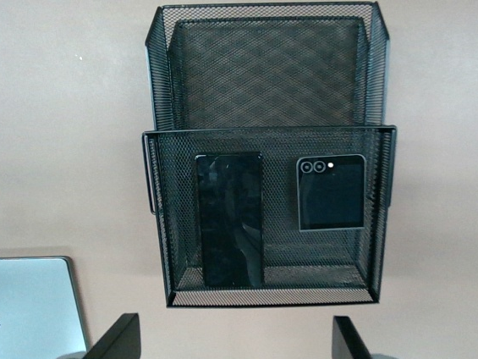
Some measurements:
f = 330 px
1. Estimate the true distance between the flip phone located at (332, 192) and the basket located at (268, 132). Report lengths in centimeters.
9.2
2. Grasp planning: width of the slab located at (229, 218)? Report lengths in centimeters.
6.8
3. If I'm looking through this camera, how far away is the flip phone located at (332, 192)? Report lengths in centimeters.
34.7
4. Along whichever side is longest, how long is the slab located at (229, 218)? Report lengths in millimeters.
154
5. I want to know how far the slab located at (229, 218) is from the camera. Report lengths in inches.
14.2
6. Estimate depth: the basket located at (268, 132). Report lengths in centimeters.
34.1
